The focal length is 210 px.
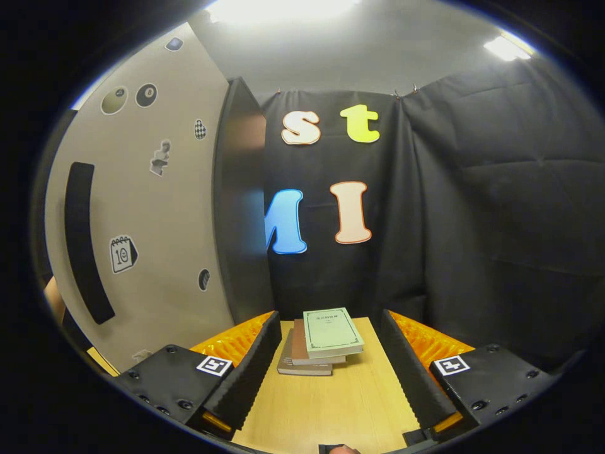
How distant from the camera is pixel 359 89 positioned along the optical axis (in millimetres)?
870

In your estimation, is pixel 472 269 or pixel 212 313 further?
pixel 472 269

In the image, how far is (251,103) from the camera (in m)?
0.480

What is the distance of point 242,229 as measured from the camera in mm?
497

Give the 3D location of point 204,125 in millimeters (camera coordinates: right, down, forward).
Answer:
(-198, -221, 310)

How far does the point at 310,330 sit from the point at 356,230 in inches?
19.57

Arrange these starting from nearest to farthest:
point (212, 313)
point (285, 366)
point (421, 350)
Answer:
point (421, 350), point (212, 313), point (285, 366)

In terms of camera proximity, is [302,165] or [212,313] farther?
[302,165]

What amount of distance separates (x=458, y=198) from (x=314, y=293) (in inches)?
29.04

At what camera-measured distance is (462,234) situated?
21.40 inches

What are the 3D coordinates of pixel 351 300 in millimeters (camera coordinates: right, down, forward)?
(214, 379, 841)

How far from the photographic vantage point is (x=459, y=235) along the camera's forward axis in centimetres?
55.7

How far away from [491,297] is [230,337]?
0.735m

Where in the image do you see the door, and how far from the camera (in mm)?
(160, 227), 225 mm

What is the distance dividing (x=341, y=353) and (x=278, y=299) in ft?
1.463

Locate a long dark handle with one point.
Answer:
[84, 246]

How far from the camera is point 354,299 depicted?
0.842 meters

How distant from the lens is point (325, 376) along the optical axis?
1.465 ft

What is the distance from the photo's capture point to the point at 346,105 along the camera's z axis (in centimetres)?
86.1

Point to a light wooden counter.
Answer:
[336,410]
